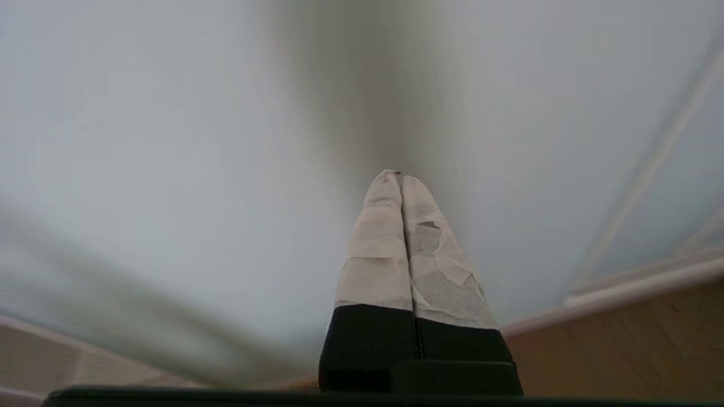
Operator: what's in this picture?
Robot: A gripper with pale tape-wrapped fingertips is in front of a blurry, plain, pale blue-white surface, with a brown wood-look area at the lower right.
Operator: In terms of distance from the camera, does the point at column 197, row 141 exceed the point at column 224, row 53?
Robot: Yes
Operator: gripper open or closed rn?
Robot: It's closed, with the two fingers together.
